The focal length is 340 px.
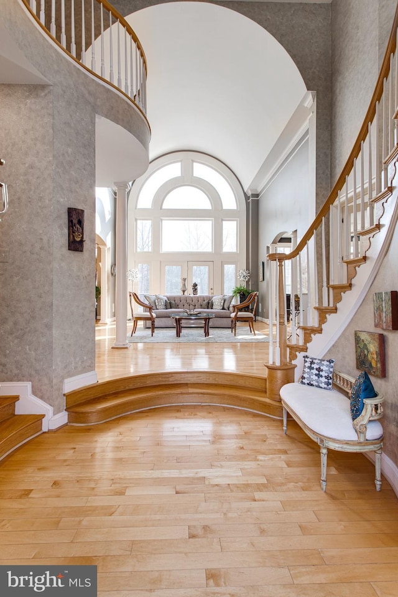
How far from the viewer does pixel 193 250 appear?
1205cm

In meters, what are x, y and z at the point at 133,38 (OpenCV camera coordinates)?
(-0.87, -3.44, 4.55)

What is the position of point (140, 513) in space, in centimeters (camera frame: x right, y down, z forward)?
(-35, 128, 204)

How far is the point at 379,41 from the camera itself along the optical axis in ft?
14.3

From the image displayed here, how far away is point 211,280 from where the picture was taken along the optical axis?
39.3 feet

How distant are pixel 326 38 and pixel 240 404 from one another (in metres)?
6.08

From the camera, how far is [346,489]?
7.65 ft

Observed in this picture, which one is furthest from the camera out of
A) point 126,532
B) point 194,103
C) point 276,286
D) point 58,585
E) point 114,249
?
point 114,249

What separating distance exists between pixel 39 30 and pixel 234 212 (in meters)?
9.36

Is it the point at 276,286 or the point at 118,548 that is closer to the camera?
the point at 118,548

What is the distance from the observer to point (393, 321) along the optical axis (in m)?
2.34

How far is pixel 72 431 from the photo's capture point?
10.7 ft

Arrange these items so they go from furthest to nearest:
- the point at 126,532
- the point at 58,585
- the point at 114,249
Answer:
the point at 114,249 → the point at 126,532 → the point at 58,585

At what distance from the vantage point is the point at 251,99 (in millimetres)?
7648

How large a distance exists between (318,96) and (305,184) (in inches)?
61.8

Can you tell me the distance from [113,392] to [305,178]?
18.0 ft

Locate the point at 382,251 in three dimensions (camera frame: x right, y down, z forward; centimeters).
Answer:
(137, -35, 257)

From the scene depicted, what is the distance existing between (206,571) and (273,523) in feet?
1.70

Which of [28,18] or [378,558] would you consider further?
[28,18]

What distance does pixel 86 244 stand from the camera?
3.67m

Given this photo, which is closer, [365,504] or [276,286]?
[365,504]

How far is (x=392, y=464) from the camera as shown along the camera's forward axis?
2.38m

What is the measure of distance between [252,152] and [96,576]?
9.60m
